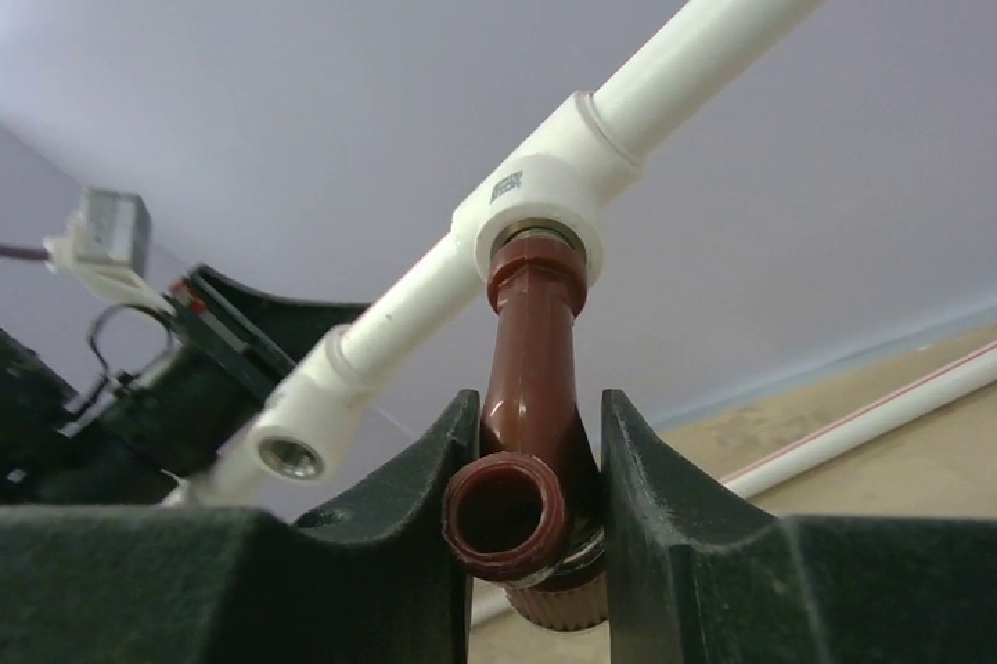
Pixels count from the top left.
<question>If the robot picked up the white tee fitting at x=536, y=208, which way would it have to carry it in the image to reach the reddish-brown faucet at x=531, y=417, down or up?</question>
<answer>Down.</answer>
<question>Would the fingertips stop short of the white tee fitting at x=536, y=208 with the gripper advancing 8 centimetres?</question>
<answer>No.</answer>
